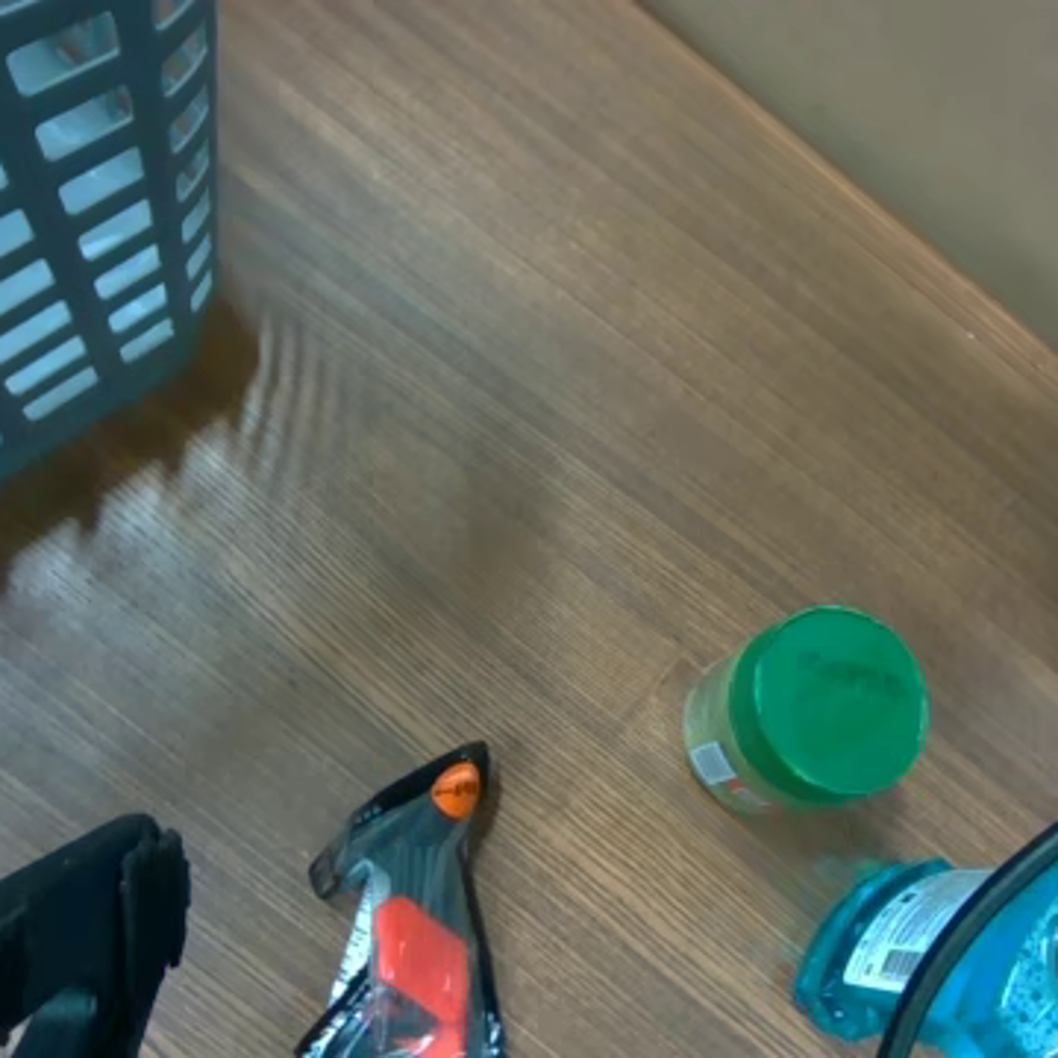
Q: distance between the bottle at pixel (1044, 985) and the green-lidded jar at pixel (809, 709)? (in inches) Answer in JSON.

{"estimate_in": 4.1}

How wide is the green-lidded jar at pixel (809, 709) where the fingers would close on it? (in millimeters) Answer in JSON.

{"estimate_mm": 61}

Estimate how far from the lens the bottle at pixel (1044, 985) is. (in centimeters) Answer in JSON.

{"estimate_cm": 25.7}

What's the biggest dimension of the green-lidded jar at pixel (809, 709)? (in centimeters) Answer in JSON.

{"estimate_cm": 9.4}

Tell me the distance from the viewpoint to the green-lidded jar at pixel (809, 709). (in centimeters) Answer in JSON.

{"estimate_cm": 32.1}

